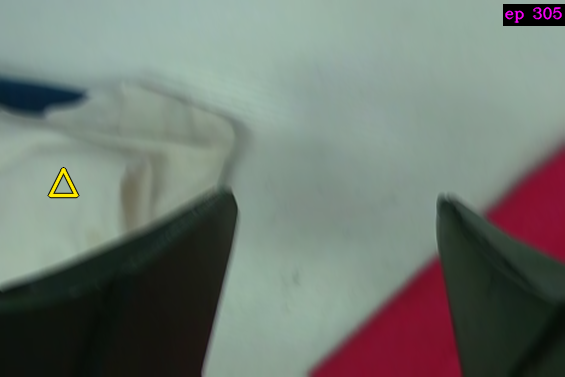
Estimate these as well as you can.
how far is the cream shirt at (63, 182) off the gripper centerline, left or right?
The left/right gap between the gripper fingers and the cream shirt at (63, 182) measures 140 mm to the left.
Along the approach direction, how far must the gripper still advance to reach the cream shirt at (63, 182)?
Ignoring sideways offset, the cream shirt at (63, 182) is ahead of the fingertips along the gripper's pointing direction by 53 mm.
